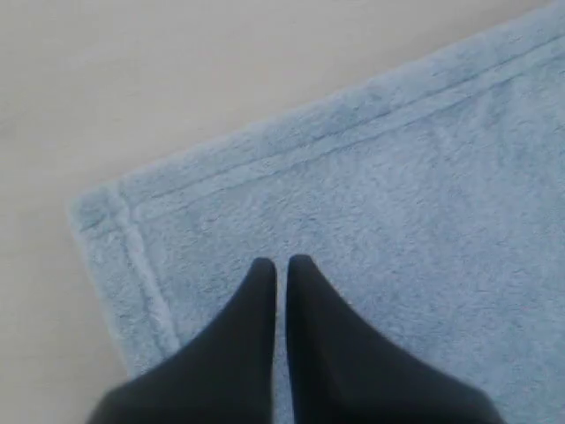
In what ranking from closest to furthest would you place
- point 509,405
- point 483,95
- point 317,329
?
point 317,329
point 509,405
point 483,95

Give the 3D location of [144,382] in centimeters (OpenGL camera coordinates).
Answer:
(-1.8, -2.6, -5.9)

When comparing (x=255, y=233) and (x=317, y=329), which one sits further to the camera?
(x=255, y=233)

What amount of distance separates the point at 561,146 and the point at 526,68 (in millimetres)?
35

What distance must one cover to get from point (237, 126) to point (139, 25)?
6.8 cm

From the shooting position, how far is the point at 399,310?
161mm

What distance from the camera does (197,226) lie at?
0.17 metres

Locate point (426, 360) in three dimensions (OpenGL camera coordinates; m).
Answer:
(0.052, -0.060, -0.157)

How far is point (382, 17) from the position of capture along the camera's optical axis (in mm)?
194

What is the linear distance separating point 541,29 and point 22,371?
0.25 m

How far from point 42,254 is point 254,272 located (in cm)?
11.2

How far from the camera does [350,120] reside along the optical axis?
7.08 inches

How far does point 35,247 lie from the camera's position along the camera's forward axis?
17.5 centimetres

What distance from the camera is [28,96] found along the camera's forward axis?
193 mm

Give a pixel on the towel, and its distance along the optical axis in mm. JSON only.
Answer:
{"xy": [397, 195], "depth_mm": 172}

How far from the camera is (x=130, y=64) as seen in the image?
0.19 meters

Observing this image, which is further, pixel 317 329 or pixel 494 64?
pixel 494 64

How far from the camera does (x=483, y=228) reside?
16.7 centimetres
